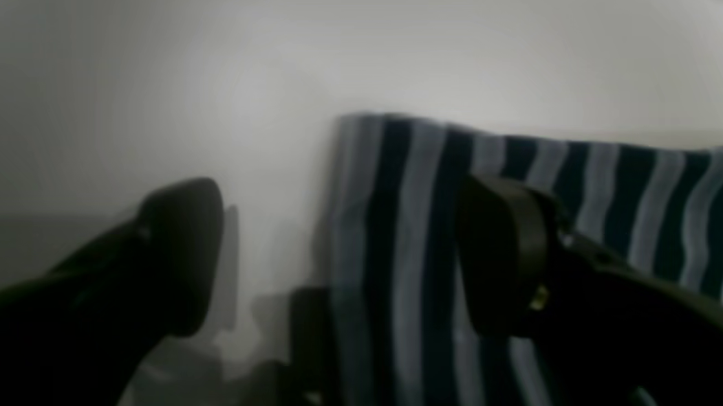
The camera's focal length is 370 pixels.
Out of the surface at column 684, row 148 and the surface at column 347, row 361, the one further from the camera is the surface at column 684, row 148.
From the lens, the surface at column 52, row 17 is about 131 mm away.
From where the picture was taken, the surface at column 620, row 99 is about 169 mm away.
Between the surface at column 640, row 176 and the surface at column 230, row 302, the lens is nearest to the surface at column 230, row 302.
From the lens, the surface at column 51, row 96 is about 130 mm away.
